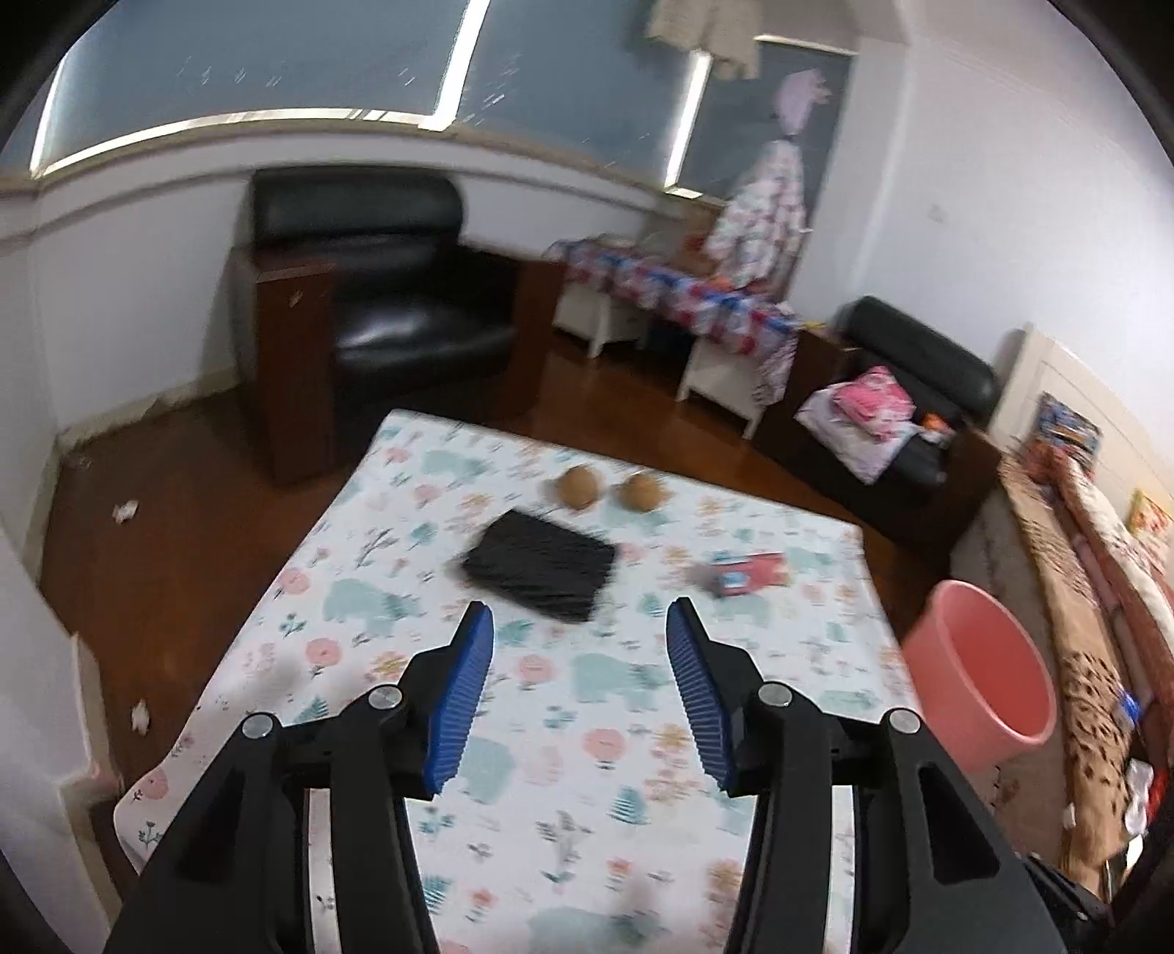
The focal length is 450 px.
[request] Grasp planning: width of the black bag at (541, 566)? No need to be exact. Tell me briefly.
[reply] Probably around 95 mm.
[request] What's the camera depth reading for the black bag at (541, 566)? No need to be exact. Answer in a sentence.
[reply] It's 310 mm away.
